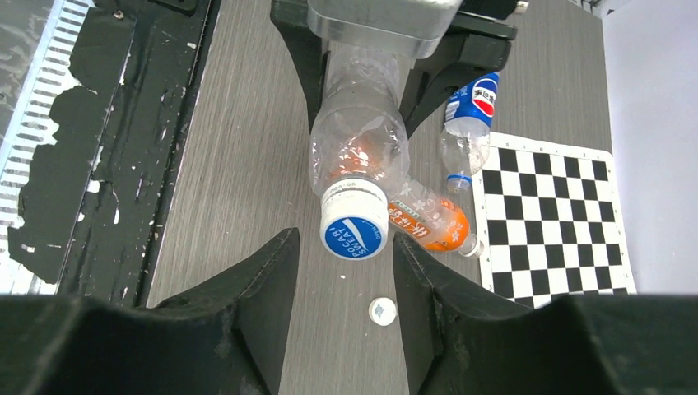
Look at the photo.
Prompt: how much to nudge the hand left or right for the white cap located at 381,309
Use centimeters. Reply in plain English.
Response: For the fingers to line up with the white cap located at 381,309, the hand should shift 3.8 centimeters to the right.

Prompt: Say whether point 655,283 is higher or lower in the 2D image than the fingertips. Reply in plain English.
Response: In the 2D image, point 655,283 appears lower than the fingertips.

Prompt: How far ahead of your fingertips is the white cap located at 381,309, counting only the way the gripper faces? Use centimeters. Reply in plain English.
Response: The forward distance from the fingertips along the tool axis to the white cap located at 381,309 is 7.9 centimeters.

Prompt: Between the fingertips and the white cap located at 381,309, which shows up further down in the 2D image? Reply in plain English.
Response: In the 2D image, the white cap located at 381,309 appears further down.

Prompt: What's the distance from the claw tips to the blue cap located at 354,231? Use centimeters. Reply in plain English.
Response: Measured at the fingertips, my distance to the blue cap located at 354,231 is 0.6 centimeters.

